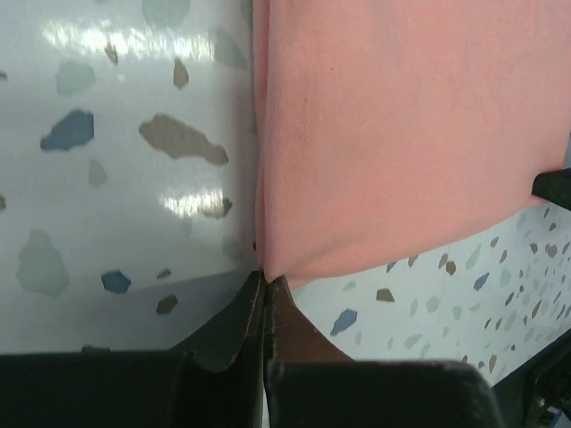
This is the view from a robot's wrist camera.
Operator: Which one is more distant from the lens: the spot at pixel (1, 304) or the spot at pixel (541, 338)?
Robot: The spot at pixel (541, 338)
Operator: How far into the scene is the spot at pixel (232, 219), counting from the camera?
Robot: 13.8 centimeters
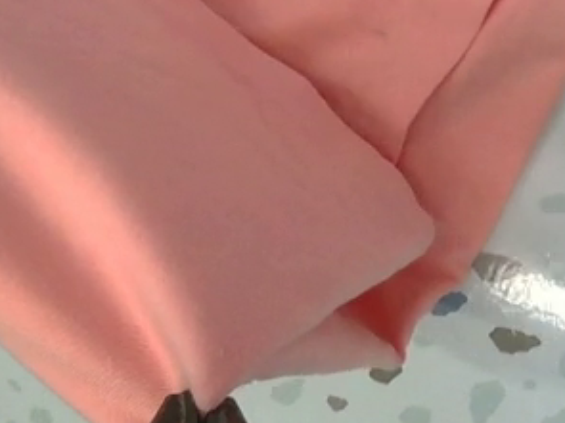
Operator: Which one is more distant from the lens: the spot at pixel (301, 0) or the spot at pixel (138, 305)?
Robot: The spot at pixel (301, 0)
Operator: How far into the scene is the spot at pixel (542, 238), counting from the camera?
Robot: 29.8 centimeters
